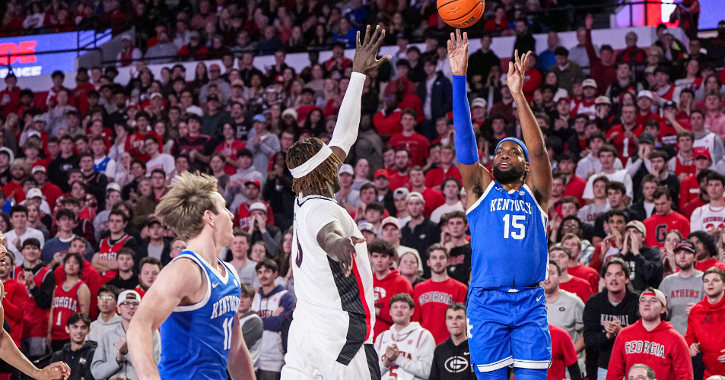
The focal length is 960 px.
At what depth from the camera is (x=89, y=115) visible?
19328mm

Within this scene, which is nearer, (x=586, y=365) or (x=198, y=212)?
(x=198, y=212)

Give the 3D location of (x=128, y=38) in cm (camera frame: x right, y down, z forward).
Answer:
(-556, -360, 2298)

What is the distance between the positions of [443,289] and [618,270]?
2.13 metres

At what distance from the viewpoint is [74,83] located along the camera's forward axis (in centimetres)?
2299

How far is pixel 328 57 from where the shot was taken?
66.5ft

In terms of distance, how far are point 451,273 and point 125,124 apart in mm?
9185

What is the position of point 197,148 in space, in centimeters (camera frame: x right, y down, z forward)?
(-292, -73, 1706)

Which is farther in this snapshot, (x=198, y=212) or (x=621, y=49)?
(x=621, y=49)

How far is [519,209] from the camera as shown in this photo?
6844 mm

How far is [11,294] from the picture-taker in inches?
519

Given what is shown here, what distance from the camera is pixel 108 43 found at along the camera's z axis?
2374cm

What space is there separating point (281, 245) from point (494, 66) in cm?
585

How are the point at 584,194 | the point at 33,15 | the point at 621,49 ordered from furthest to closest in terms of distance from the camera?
the point at 33,15
the point at 621,49
the point at 584,194

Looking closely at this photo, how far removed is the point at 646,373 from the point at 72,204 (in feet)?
31.8

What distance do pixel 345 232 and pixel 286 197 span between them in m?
9.40

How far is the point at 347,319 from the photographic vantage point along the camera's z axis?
6.09 meters

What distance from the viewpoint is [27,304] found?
13213mm

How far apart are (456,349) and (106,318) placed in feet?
15.4

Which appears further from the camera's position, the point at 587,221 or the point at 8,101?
the point at 8,101

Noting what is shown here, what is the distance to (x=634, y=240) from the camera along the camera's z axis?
36.3 feet

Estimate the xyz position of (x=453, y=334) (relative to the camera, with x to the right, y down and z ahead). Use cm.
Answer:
(102, 163, 1070)

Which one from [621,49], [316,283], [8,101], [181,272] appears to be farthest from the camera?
[8,101]
